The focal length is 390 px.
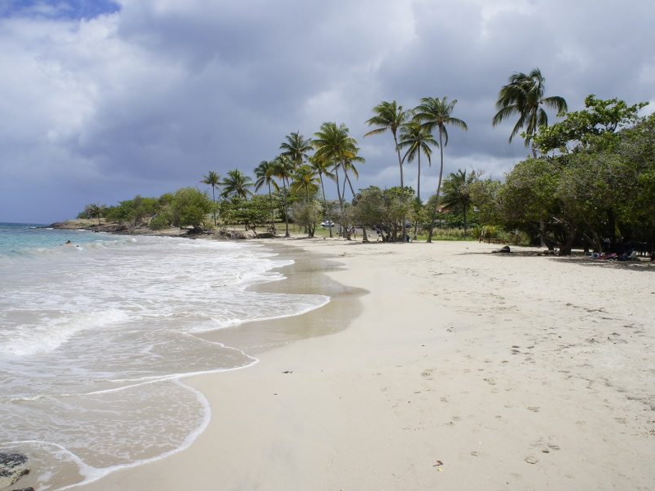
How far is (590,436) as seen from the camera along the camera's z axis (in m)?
2.94

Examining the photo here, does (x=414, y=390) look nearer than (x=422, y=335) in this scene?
Yes

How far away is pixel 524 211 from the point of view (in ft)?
60.9

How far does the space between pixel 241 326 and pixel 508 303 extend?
5117 mm

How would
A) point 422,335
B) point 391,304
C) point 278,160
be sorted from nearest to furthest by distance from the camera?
point 422,335
point 391,304
point 278,160

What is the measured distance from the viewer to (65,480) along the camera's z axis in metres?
2.72

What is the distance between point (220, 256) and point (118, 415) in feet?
66.6

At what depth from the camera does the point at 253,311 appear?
8249 millimetres

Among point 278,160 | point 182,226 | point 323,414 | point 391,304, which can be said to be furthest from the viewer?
point 182,226

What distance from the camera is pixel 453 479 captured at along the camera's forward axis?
256 centimetres

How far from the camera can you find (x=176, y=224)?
6974cm

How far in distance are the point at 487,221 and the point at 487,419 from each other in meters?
19.2

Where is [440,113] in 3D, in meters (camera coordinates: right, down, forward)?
(9.21, -10.79, 31.85)

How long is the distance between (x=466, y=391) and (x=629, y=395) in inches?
54.3

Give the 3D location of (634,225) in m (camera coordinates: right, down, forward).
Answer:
(14.31, -0.92, 18.26)

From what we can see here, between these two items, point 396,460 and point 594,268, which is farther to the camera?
point 594,268

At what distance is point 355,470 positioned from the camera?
270cm

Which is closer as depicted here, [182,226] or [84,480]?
[84,480]

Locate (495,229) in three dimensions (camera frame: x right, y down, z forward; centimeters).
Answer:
(1377, -135, 3201)

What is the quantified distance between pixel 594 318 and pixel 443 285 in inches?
175

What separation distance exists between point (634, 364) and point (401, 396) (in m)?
2.53

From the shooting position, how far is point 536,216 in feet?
59.8

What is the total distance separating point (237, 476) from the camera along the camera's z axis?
2.70 metres
